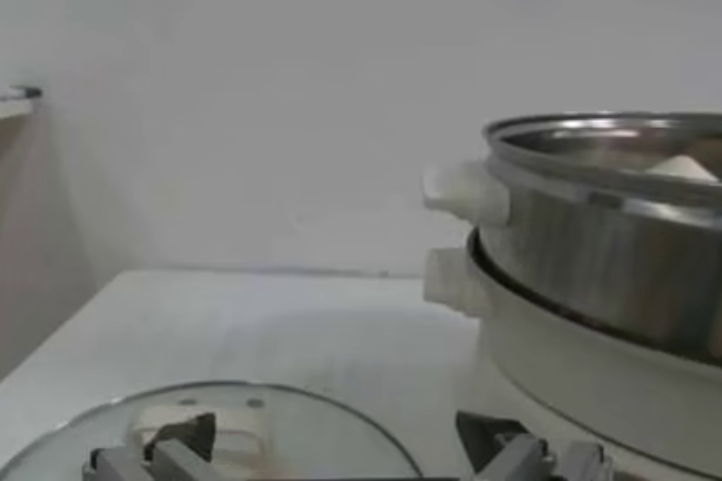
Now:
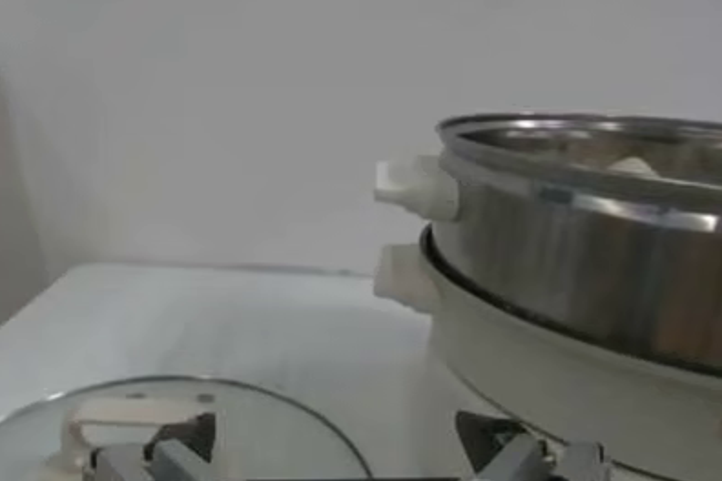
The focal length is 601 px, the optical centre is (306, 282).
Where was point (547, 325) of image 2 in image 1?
[602, 329]
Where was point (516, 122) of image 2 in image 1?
[563, 123]
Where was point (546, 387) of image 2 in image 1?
[601, 390]
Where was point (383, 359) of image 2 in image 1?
[429, 360]
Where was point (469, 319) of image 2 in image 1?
[520, 323]
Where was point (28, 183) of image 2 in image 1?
[74, 194]
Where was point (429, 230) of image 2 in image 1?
[476, 235]
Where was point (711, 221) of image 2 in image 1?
out of view
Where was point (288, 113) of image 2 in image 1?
[326, 118]
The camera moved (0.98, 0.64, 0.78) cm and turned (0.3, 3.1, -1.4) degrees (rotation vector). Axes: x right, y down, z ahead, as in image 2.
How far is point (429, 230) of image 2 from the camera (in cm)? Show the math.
Same point in image 1: (476, 235)
Lens distortion: small
Without the rotation = (476, 235) rotated by (-0.3, -3.1, 1.4) degrees = (442, 243)
Parallax in x = 442 - 429 = 13 px
Pixels from centre = 442 - 306 = 136 px
Depth = (focal length * move right - pixels from centre * move ahead) / parallax = (601 * 0.98 - 136 * 0.78) / 13 = (588.98 - 106.08) / 13 = 482.9 / 13 = 37.1 cm
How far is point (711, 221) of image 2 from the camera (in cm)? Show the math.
Same point in image 1: out of view, so can't triangulate
Depth by eye ~ 21.5 cm
